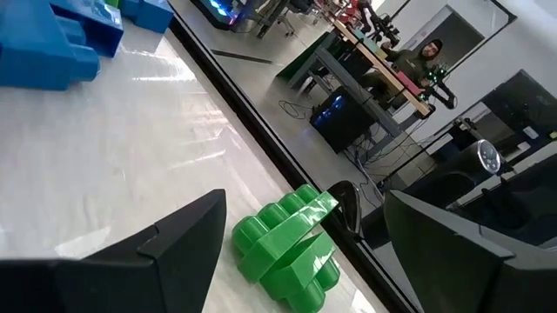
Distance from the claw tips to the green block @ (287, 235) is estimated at 4.6in.
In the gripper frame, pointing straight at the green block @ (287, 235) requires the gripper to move down.
